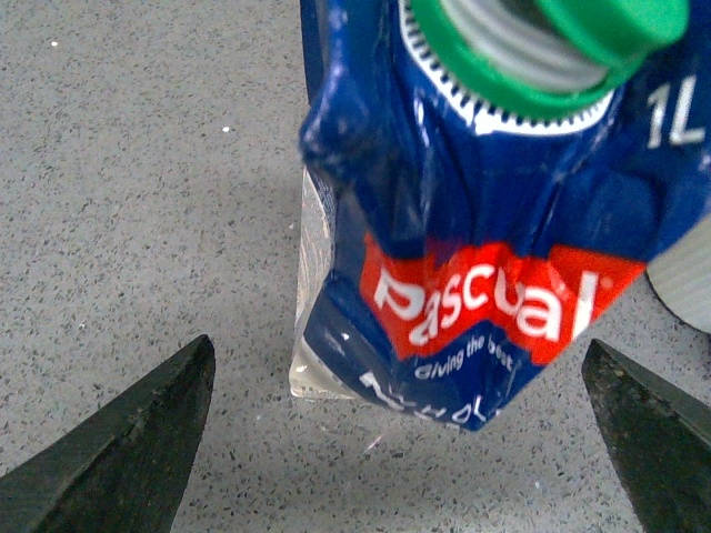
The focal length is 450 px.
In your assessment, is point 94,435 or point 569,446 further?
point 569,446

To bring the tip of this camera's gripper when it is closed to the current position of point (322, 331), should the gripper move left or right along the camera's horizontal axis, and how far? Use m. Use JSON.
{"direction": "left", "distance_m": 0.017}

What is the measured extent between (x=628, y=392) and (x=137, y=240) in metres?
0.232

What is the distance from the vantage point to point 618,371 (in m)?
0.089

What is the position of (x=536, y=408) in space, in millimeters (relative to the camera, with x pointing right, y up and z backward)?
(89, -66, -217)

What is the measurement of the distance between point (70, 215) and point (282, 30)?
0.632ft

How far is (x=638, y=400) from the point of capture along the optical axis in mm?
83

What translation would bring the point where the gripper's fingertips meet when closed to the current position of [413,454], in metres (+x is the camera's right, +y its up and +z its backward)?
(0.017, -0.065, -0.102)

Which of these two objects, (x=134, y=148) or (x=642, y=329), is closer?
(x=642, y=329)

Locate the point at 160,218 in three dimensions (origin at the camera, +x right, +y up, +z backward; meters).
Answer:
(-0.107, 0.031, -0.244)

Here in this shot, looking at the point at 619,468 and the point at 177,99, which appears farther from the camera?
the point at 177,99

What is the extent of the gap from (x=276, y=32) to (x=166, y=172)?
0.455ft

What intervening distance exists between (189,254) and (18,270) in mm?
85

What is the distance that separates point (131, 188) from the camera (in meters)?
0.251

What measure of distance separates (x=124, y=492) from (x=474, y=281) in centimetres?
6.3

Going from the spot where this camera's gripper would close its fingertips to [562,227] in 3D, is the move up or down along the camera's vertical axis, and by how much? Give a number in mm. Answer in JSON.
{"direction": "up", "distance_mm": 25}

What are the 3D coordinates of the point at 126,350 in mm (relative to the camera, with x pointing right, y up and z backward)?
(-110, -37, -212)

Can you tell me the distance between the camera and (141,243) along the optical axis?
23.7 cm

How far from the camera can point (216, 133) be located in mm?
272

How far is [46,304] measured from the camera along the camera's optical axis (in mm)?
218

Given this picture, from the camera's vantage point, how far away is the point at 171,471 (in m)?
0.082

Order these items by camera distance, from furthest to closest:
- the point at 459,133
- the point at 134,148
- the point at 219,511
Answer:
1. the point at 134,148
2. the point at 219,511
3. the point at 459,133

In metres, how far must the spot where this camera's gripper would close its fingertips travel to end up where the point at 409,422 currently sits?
0.120

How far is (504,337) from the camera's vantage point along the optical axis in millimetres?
70

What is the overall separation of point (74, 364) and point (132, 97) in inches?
6.74

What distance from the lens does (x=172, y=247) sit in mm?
237

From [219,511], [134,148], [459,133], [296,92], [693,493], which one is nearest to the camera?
[459,133]
